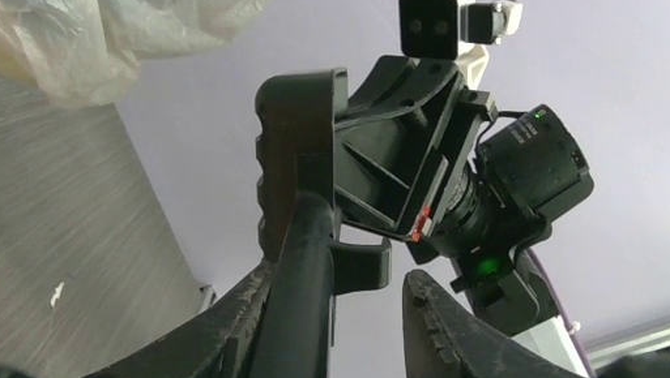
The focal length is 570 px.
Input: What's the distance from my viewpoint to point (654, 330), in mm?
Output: In camera coordinates, point (654, 330) has a depth of 825 mm.
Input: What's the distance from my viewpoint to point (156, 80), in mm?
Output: In camera coordinates, point (156, 80) has a depth of 714 mm.
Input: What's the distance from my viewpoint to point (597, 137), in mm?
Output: In camera coordinates, point (597, 137) has a depth of 749 mm.
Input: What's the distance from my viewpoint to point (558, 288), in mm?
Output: In camera coordinates, point (558, 288) has a depth of 809 mm.
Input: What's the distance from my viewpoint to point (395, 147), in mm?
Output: In camera coordinates, point (395, 147) has a depth of 303 mm.
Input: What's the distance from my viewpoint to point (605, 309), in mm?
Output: In camera coordinates, point (605, 309) has a depth of 824 mm.
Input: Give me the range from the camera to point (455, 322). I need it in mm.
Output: Point (455, 322) is at a depth of 99 mm.
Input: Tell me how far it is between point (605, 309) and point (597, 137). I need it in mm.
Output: The 3D distance between point (605, 309) and point (597, 137) comes to 266 mm.
